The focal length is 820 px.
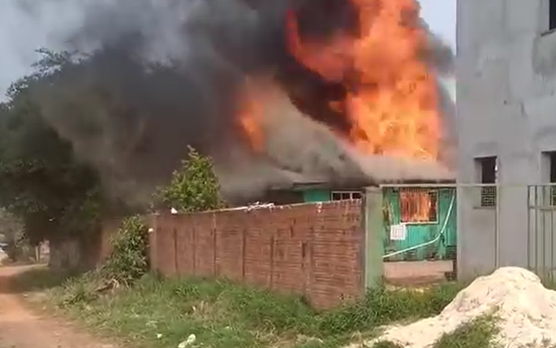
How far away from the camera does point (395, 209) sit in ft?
37.1

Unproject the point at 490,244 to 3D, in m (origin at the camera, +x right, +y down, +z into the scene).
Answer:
(3.53, 1.17, 13.66)

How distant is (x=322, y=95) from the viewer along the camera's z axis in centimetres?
2400

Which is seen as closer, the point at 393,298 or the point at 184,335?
the point at 393,298

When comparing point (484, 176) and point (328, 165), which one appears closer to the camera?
point (484, 176)

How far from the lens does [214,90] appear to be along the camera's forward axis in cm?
2358

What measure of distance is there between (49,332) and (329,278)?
6214 mm

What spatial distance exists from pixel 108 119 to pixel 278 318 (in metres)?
14.0

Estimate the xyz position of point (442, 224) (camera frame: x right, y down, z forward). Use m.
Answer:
(2.62, 0.81, 13.05)

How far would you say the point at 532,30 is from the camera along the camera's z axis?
1284 cm

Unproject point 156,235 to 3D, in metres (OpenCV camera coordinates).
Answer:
(-3.00, 1.53, 20.23)

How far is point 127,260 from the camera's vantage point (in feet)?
67.1

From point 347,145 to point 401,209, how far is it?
1243 cm

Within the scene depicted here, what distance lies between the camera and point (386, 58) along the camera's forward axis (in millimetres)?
22609

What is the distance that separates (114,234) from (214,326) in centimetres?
1173

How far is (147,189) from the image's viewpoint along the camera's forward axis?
2508cm

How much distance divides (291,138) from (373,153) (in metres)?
2.55

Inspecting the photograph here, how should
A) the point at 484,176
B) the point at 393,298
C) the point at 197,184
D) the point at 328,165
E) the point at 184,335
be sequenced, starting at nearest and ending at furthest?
the point at 393,298
the point at 184,335
the point at 484,176
the point at 197,184
the point at 328,165

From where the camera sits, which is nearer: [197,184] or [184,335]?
[184,335]

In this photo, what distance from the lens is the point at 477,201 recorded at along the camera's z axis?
13828 millimetres

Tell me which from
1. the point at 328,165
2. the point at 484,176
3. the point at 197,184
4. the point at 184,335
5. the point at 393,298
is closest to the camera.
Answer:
the point at 393,298

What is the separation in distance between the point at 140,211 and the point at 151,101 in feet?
11.4

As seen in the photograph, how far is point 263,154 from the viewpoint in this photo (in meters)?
24.7
